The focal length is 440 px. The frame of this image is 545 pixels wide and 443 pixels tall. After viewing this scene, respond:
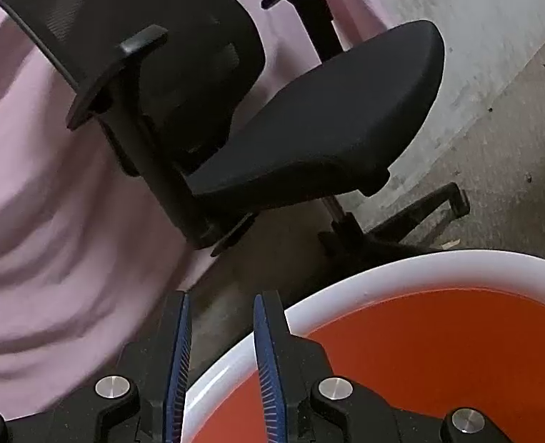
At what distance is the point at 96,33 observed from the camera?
66.3 centimetres

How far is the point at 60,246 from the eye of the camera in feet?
2.918

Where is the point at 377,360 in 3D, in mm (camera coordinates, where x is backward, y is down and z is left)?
(-287, 96, -74)

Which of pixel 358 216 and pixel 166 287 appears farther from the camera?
pixel 358 216

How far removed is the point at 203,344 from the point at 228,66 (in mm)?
709

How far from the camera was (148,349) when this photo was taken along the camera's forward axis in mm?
94

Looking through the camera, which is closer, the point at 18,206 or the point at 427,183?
the point at 18,206

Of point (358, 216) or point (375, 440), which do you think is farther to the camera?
point (358, 216)

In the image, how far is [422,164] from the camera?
50.74 inches

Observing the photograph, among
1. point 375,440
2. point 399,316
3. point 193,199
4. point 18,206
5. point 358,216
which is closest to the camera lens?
point 375,440

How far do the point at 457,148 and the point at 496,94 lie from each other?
326 millimetres

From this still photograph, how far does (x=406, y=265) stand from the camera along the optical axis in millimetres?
278

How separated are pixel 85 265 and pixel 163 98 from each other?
42.2cm

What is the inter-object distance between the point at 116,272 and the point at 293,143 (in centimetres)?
60.1

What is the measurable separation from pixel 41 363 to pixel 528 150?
54.32 inches

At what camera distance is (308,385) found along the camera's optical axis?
85 millimetres

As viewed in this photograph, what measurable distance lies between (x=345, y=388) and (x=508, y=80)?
167.4 cm

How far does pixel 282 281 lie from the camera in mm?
1184

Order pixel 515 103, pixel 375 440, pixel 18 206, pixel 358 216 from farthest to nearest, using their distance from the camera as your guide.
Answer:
pixel 515 103, pixel 358 216, pixel 18 206, pixel 375 440

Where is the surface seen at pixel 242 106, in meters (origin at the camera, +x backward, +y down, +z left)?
(-0.975, -0.261, 0.066)

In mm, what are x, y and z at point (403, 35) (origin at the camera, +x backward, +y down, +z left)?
(-685, -313, -235)

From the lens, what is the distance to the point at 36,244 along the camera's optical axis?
865mm

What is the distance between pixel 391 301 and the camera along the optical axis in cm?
27.8
